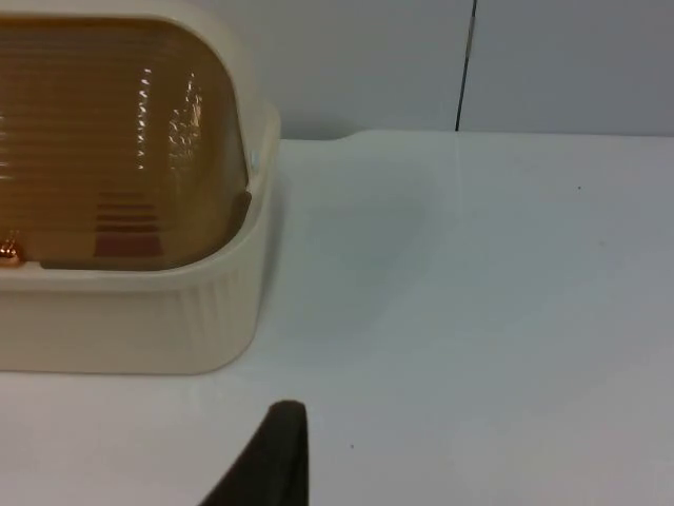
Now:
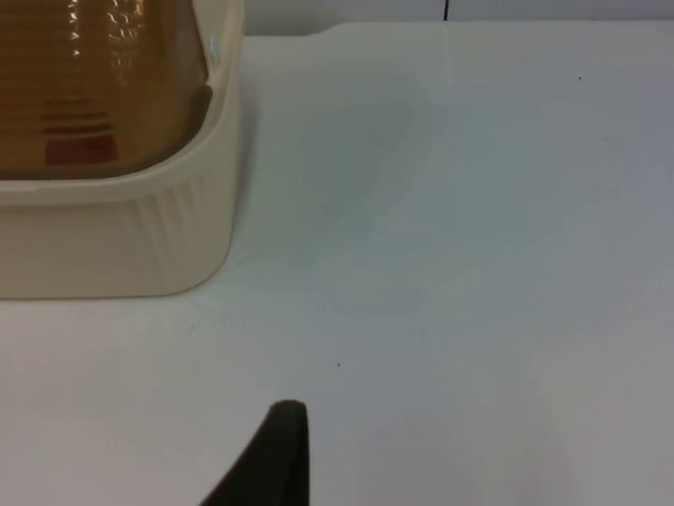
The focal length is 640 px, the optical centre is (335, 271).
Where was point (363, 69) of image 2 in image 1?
[383, 172]
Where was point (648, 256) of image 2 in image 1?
[640, 356]
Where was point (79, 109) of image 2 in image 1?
[139, 212]
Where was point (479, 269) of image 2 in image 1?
[484, 361]
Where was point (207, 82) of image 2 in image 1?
[247, 188]
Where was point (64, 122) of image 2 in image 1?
[126, 223]
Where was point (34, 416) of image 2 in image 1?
[72, 482]
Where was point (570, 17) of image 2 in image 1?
[572, 131]
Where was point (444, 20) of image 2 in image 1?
[457, 130]
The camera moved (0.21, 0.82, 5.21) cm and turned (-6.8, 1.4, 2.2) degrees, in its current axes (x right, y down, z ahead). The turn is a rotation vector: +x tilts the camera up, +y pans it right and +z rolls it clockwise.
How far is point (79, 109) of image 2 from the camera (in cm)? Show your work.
In image 1: (139, 212)
Lens distortion: small
Corrected for the turn = (139, 212) rotated by (6.8, -1.4, -2.2) degrees = (114, 142)
Shift in x = 114 − 79 = 35 px
Pixels from centre = 114 − 335 = -221 px
Depth = (focal length × move right − pixels from centre × move ahead) / shift = (640 × 0.21 − (-221) × 5.21) / 35 = (134.4 − (-1151.41)) / 35 = 1285.81 / 35 = 36.7 cm
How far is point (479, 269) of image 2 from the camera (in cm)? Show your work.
In image 1: (484, 361)
Lens distortion: small
Corrected for the turn = (484, 361) rotated by (6.8, -1.4, -2.2) degrees = (468, 279)
Shift in x = 468 − 479 = -11 px
Pixels from centre = 468 − 335 = 133 px
Depth = (focal length × move right − pixels from centre × move ahead) / shift = (640 × 0.21 − 133 × 5.21) / (-11) = (134.4 − 692.93) / (-11) = -558.53 / (-11) = 50.8 cm
